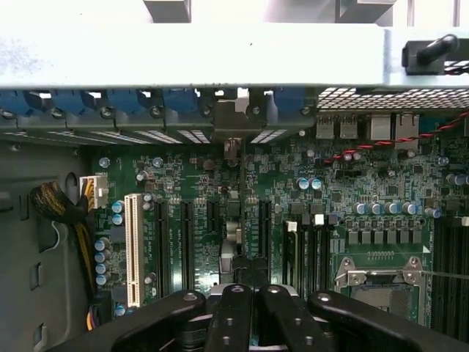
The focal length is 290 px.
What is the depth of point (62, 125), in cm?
11.8
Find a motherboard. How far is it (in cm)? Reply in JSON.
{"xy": [347, 225], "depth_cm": 23.1}
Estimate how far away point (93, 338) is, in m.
0.08
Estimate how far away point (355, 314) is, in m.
0.09
